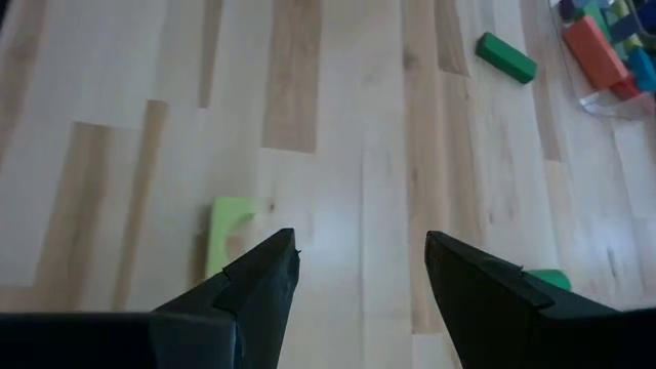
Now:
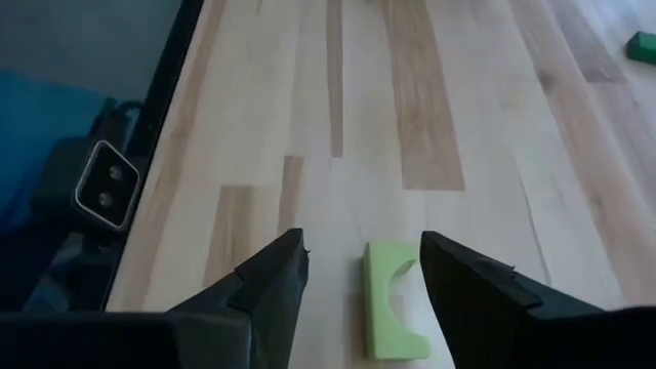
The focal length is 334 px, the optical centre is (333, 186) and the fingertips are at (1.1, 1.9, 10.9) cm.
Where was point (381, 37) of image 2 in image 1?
out of view
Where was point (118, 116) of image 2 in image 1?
out of view
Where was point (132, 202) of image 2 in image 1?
out of view
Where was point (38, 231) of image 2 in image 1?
out of view
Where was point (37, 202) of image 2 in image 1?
out of view
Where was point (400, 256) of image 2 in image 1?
[241, 209]
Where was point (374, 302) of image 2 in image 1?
[211, 242]
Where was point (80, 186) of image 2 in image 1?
out of view
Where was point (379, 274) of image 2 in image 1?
[218, 224]
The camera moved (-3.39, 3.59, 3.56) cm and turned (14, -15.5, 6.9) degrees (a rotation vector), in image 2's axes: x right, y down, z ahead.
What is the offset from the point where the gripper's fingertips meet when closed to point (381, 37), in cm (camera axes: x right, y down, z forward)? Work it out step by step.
In image 1: out of view, so can't triangulate
Estimated depth ≈ 31.8 cm
Right of the camera = (x − centre x) × depth ÷ focal length = (381 − 333) × 31.8 ÷ 334 = 4.6 cm
Down from the camera = (y − centre y) × depth ÷ focal length = (37 − 186) × 31.8 ÷ 334 = -14.2 cm
From the fingertips = (right, down, depth) − fingertips = (4.6, -14.2, 31.8) − (1.1, 1.9, 10.9) = (3.5, -16.1, 20.9) cm
If I closed now, would that point be between the fingertips? no
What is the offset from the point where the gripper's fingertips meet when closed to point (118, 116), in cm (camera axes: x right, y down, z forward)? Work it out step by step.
In image 1: out of view, so can't triangulate
Estimated depth ≈ 22.4 cm
Right of the camera ≈ -14.6 cm
Down from the camera ≈ -4.7 cm
From the fingertips = (right, down, depth) − fingertips = (-14.6, -4.7, 22.4) − (1.1, 1.9, 10.9) = (-15.7, -6.6, 11.5) cm
If I closed now, would that point be between the fingertips? no
